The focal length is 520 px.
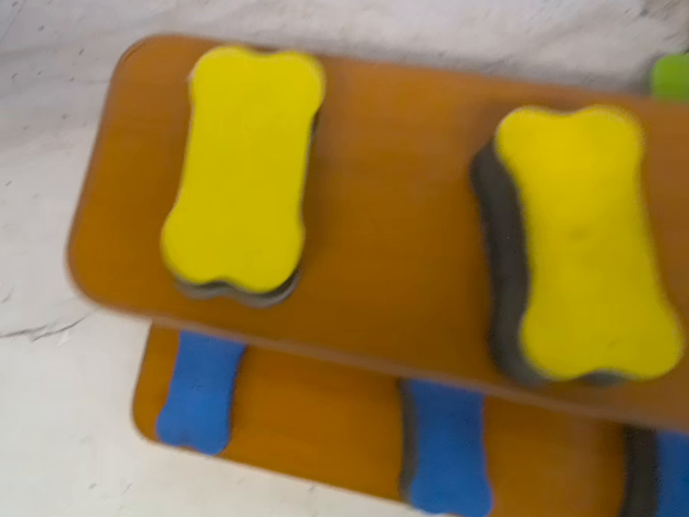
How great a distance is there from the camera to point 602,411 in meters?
0.17

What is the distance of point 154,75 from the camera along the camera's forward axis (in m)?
0.18

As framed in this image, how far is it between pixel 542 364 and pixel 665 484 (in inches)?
7.03

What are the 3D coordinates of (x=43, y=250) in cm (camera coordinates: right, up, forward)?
(-18.7, 0.5, 29.1)

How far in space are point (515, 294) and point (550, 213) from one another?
0.85 inches

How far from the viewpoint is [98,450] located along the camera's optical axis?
0.860 ft

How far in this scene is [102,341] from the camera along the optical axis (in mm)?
281

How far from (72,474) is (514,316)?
0.781ft

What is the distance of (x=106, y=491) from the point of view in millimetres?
257

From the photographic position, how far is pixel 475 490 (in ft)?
0.86

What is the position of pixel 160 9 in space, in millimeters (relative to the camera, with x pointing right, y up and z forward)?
(-132, 165, 357)

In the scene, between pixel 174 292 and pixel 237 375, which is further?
pixel 237 375

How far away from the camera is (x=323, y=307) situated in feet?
0.53

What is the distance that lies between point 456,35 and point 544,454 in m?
0.25

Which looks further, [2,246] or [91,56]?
[91,56]

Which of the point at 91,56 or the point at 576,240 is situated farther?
the point at 91,56

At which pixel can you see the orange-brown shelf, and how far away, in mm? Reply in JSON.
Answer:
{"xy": [392, 212], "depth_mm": 174}

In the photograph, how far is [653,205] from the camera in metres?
0.19
